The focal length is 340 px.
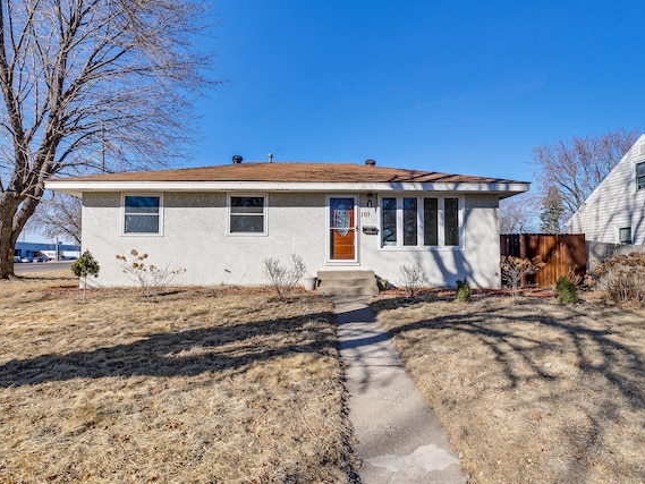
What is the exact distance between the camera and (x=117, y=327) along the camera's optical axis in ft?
16.3

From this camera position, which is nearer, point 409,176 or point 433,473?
point 433,473

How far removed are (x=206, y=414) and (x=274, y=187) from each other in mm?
6933

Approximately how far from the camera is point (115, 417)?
254cm

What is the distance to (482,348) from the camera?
4021 millimetres

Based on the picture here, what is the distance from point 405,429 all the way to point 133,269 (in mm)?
8817

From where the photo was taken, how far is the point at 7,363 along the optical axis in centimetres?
360

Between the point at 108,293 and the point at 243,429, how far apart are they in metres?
7.32

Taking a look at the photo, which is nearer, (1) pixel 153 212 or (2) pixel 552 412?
(2) pixel 552 412

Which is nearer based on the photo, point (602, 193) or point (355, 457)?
point (355, 457)

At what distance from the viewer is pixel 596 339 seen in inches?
171

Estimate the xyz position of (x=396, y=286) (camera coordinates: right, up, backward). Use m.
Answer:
(2.06, -1.24, -9.49)

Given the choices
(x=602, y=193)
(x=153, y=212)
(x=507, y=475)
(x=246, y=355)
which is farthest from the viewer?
(x=602, y=193)

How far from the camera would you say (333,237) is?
961cm

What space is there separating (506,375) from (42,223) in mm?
35154

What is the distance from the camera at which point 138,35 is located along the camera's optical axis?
9563 mm

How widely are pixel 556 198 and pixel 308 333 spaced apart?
33148mm

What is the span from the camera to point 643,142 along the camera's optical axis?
1517 centimetres

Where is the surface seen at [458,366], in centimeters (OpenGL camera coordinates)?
(141, -129, -354)

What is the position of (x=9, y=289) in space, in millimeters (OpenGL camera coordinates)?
(-8343, -1271, -8771)

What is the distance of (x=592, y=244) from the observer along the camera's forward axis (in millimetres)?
13266

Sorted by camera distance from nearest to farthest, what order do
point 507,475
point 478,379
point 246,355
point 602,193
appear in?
1. point 507,475
2. point 478,379
3. point 246,355
4. point 602,193

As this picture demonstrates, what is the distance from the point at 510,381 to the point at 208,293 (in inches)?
259
